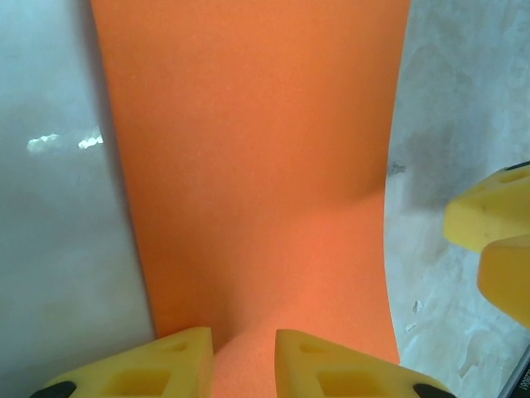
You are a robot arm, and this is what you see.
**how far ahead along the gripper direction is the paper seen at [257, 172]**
Around 0.025 m.

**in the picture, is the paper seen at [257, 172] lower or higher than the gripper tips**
Higher.

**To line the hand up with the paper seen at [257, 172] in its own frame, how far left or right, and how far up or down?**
0.004 m right; 0.038 m up.

